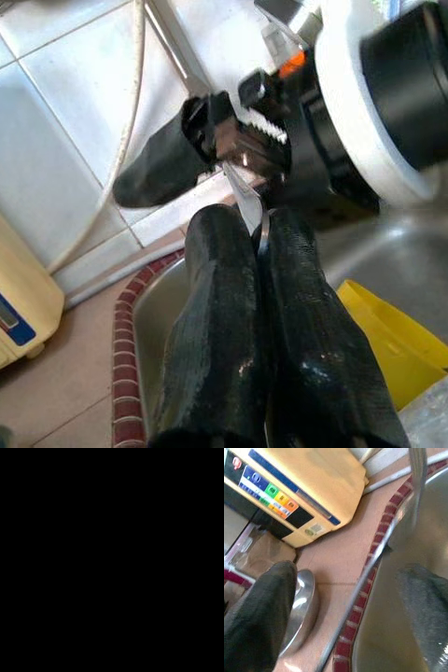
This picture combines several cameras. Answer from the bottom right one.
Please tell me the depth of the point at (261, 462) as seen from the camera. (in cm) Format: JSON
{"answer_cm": 26.0}

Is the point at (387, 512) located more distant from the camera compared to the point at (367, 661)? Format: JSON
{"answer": true}

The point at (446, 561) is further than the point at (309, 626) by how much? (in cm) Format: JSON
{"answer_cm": 5.4}

